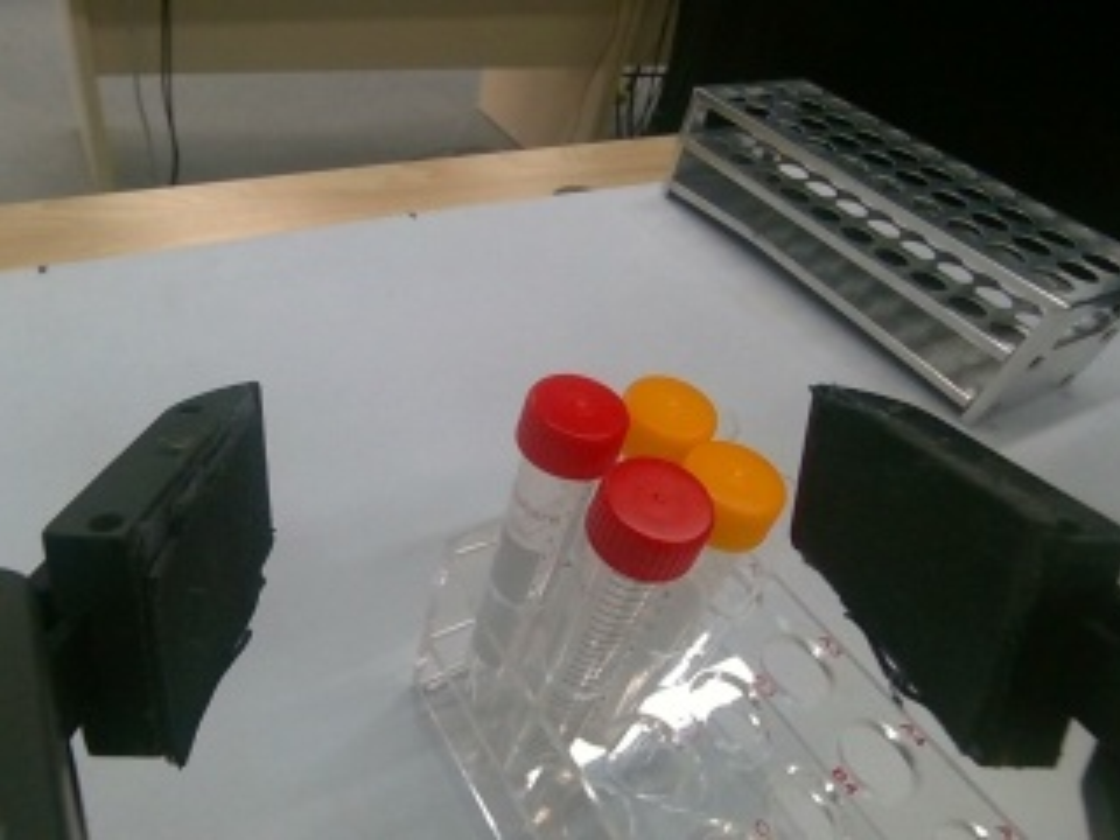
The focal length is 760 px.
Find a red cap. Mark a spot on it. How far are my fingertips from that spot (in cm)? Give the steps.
Where the fingertips would meet: at (522, 434), depth ~ 11.2 cm
Red cap: at (649, 526), depth ~ 12.9 cm
Forward = object depth - fingertip depth = 12.9 - 11.2 = 1.7 cm
Right of the fingertips ~ 2.3 cm
Down from the fingertips ~ 1.6 cm
Distance = sqrt(forward**2 + right**2 + down**2) = sqrt(1.7**2 + 2.3**2 + 1.6**2) = 3.3 cm
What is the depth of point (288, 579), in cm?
25.8
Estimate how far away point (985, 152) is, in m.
1.080
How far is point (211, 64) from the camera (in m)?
1.427
